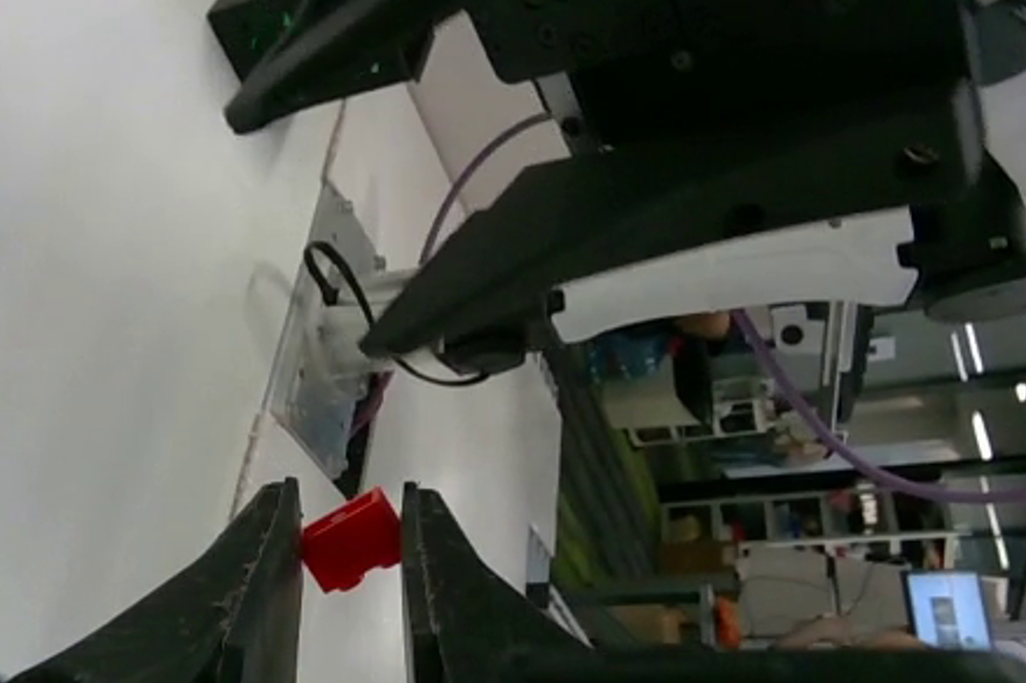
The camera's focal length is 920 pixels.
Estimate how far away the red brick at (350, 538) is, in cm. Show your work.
Physical span ≈ 1.2 cm
Opposite edges: (335, 510), (368, 572)
Span in the image = √((368 - 335)² + (572 - 510)²) = 70 px
Depth = focal length × physical span / span in the image = 920 × 1.2 / 70 = 15.8 cm
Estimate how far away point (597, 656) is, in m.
0.034
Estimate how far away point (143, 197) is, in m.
0.472
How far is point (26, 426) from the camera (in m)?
0.380
